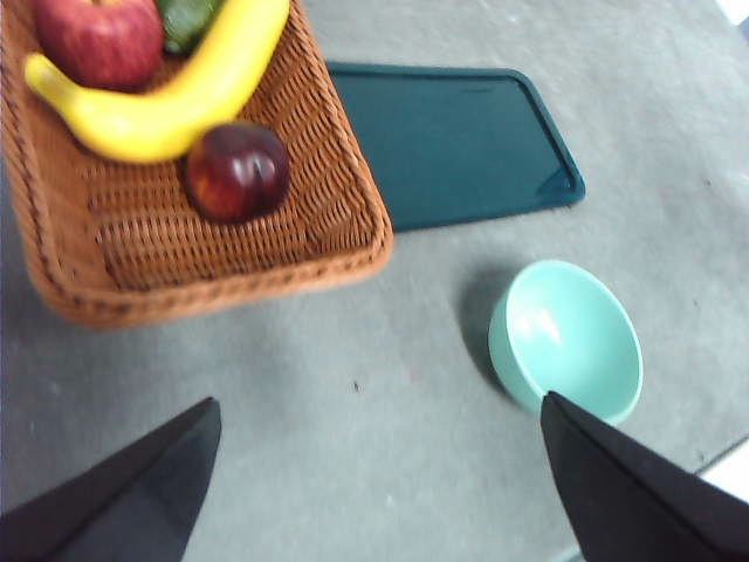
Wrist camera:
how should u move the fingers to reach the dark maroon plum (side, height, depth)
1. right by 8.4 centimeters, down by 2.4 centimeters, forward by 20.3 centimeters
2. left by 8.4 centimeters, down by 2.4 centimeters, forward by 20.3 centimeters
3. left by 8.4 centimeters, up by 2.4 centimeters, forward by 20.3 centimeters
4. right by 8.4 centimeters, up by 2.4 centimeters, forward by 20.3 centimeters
3
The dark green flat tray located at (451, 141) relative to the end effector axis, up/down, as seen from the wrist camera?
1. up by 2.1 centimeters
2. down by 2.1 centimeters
1
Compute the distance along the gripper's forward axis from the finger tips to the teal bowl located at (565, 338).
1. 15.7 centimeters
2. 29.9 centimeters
2
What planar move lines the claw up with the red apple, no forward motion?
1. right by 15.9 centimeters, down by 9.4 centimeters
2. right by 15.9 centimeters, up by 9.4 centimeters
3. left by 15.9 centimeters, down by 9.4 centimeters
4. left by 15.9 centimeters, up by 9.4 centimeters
4
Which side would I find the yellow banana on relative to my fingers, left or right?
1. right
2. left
2
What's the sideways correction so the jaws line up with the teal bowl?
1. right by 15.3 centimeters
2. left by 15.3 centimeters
1
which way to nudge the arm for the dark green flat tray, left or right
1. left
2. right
2
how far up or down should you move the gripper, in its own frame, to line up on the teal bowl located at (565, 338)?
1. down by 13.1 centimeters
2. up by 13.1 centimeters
1
